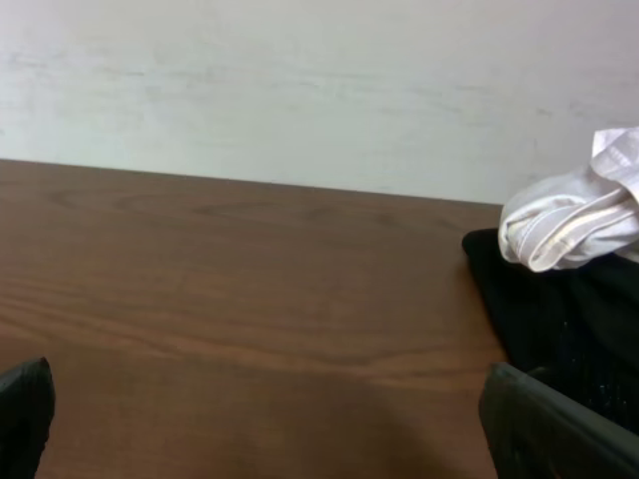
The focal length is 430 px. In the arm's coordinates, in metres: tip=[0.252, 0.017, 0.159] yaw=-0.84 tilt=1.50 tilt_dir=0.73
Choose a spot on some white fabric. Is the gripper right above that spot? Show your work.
White fabric: at (615, 206)
Where the gripper would land: below the picture
Error right in the picture ≈ 0.223 m
Error up in the picture ≈ 0.186 m
Picture right, in the arm's axes = (cos(yaw), sin(yaw)) = (cos(-0.84), sin(-0.84)) = (0.667, -0.745)
Picture up, in the arm's axes = (-sin(yaw), cos(yaw)) = (0.745, 0.667)
Move = error right * picture right + error up * picture up = 0.223 * (0.667, -0.745) + 0.186 * (0.745, 0.667) = (0.287, -0.042) m
Target = tip + move = (0.252, 0.017) + (0.287, -0.042) = (0.539, -0.025) m
Length of the move = sqrt(0.287^2 + (-0.042)^2) = 0.290 m
Lined up (within 0.02 m)? 0.290 >= 0.02, so no
